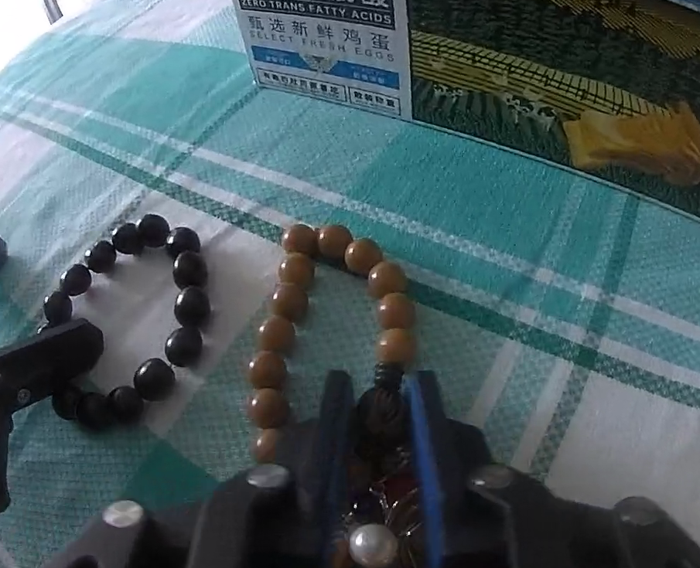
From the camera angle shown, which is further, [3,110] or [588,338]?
[3,110]

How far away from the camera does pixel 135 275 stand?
0.16 m

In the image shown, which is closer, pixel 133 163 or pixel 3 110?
pixel 133 163

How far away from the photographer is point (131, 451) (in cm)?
12.7

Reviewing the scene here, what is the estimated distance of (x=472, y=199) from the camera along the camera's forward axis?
164 millimetres

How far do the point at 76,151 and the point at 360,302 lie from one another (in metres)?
0.18

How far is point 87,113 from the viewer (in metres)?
0.23

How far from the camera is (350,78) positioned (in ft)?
0.61

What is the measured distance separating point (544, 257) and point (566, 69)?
6.4cm

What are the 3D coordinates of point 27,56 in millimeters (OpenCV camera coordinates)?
(-282, -189, 305)

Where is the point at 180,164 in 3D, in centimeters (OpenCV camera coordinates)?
(-7.4, -5.1, 19.3)

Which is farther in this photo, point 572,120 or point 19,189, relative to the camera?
point 19,189

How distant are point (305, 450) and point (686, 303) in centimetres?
13.0

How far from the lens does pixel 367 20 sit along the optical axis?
15.6 centimetres

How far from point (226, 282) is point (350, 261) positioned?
44 millimetres

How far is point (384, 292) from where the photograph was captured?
14.0 cm

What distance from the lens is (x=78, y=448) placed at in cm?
12.9

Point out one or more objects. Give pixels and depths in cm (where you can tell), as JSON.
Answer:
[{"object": "black bead bracelet", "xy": [154, 319]}, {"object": "open cardboard egg box", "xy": [541, 56], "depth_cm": 13.3}, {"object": "tan wooden bead bracelet", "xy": [286, 323]}]
